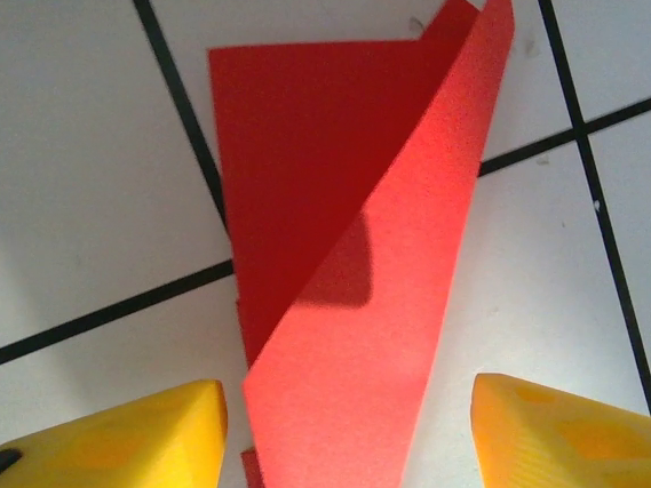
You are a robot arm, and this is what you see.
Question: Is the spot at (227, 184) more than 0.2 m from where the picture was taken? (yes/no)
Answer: no

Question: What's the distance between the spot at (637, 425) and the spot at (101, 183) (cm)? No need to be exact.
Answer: 12 cm

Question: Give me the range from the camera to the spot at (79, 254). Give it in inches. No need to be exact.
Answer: 4 in

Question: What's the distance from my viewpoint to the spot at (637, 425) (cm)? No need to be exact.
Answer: 7 cm

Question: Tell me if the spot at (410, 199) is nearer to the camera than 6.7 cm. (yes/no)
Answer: no

